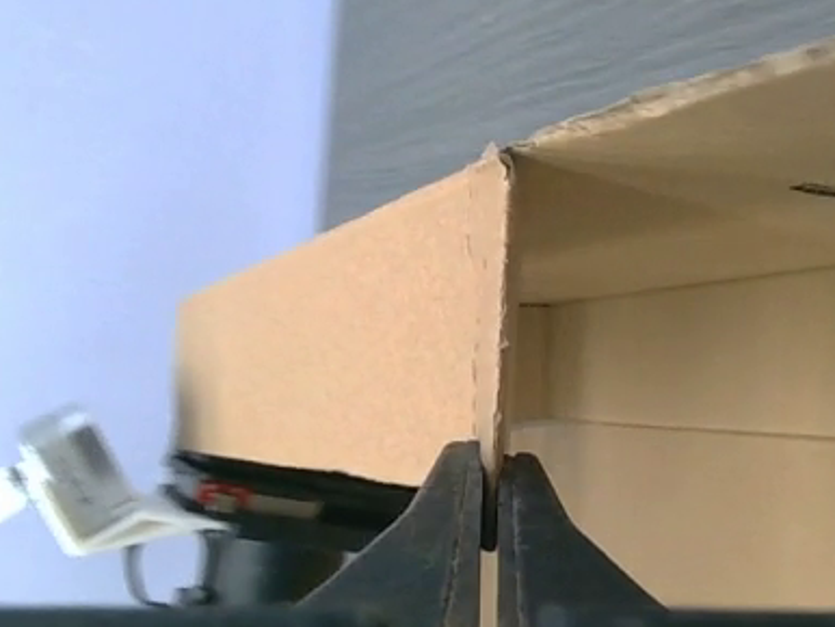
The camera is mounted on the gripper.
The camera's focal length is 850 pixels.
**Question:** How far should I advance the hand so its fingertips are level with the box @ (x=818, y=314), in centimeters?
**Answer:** 12.0 centimeters

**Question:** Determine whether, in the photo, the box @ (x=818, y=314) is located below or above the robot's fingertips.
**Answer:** above

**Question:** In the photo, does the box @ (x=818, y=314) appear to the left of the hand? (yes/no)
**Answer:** no

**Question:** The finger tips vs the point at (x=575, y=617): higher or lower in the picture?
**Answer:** higher

